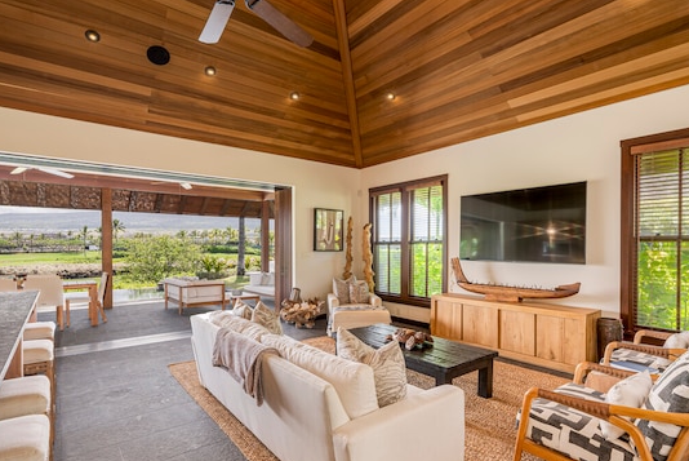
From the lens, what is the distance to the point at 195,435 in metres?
2.64

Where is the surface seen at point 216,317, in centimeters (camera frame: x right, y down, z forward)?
(-110, 75, 310)

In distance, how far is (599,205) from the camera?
4120 millimetres

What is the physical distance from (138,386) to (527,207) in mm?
4900

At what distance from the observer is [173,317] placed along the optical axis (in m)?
6.99

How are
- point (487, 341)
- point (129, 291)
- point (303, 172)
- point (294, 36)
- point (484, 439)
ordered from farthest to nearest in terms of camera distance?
1. point (129, 291)
2. point (303, 172)
3. point (487, 341)
4. point (294, 36)
5. point (484, 439)

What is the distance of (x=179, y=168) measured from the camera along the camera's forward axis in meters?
5.42

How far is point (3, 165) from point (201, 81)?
4401mm

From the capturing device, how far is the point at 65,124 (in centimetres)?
468

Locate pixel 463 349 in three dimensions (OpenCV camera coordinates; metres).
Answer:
(1.14, 1.14, 3.35)

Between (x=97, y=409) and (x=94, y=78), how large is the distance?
12.2ft

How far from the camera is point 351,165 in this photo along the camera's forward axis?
7.30 meters

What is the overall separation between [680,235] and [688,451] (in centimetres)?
281

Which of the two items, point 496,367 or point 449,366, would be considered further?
point 496,367

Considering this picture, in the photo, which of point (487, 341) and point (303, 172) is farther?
point (303, 172)

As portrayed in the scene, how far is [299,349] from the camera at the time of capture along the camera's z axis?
2.18 metres

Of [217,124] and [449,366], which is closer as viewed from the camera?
[449,366]

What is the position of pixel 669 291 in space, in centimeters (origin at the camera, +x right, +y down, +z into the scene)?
(336, 63, 359)

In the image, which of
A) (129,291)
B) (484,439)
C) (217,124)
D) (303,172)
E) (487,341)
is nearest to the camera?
(484,439)

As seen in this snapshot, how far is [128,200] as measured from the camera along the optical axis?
964cm

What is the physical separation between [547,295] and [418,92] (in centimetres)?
326

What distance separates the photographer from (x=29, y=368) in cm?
283

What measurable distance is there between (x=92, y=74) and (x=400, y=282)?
210 inches
